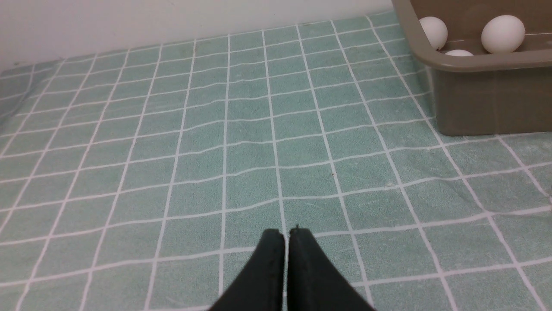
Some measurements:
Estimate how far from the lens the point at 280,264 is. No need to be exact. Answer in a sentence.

Relative to the camera, the point at 280,264 sits at a depth of 93 mm.

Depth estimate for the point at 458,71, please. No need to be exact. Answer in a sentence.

In this image, the depth of the point at 458,71 is roughly 266 mm.

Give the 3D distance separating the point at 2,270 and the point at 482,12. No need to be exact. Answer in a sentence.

The 3D distance between the point at 2,270 and the point at 482,12 comes to 518 mm.

